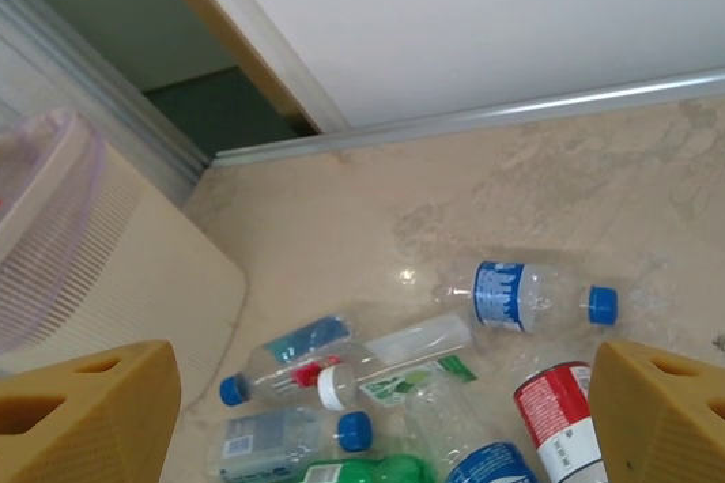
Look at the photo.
Imagine arms parked at each side of the frame. Which arm, right or left, would need to stretch more to reach the blue Pocari bottle at <536, 298>?
[A] right
[B] left
[B]
Suppose the image is cut down the middle and the two halves trade places. Would the blue Pocari bottle at <536, 298> then sit in the left-hand half?
[A] no
[B] yes
[B]
